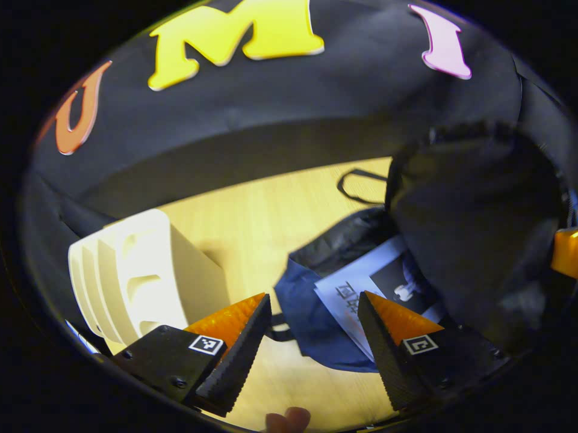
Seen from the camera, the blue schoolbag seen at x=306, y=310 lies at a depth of 0.247 metres.
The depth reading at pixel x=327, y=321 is 0.228 metres.
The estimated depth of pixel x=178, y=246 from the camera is 0.203 metres.
